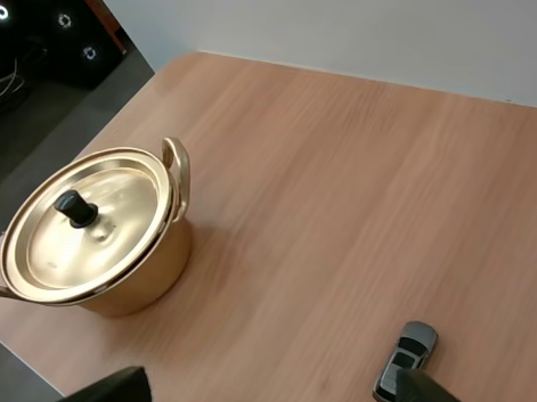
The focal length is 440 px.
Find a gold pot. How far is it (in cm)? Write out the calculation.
Location: (98, 240)
Endpoints: (8, 226), (188, 226)
Apparent size = 188 - 8 = 180 px
Physical size ≈ 16.9 cm
Distance = focal length × physical size / apparent size = 440 × 16.9 / 180 = 41.3 cm
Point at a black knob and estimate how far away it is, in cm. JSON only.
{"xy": [81, 212], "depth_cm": 37.8}
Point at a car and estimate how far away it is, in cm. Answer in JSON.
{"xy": [415, 345], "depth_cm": 31.9}
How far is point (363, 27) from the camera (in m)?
0.455
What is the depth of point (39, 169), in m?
1.950
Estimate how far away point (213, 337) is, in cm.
38.7
